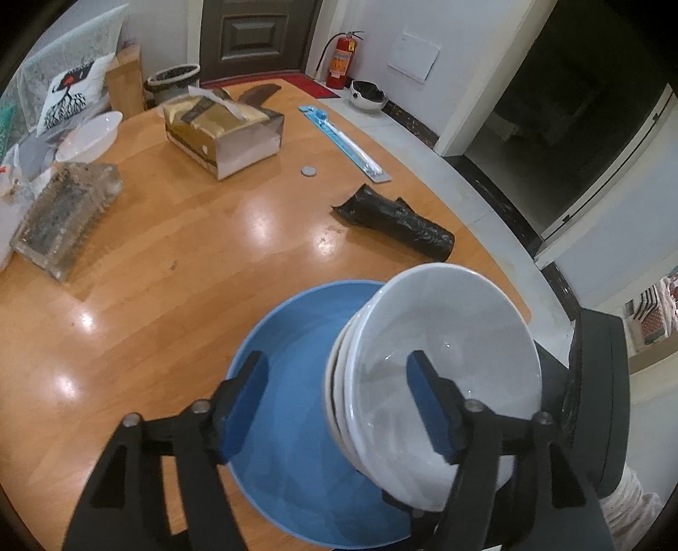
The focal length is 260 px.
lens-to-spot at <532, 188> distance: 1.63 m
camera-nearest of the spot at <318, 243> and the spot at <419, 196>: the spot at <318, 243>
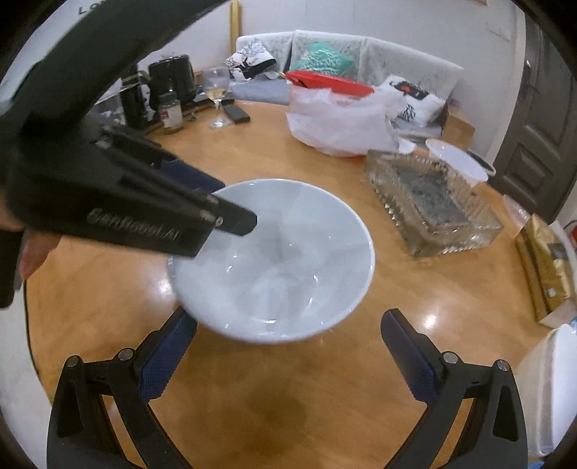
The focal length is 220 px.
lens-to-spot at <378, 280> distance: 0.18 m
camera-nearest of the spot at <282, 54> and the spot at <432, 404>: the spot at <432, 404>
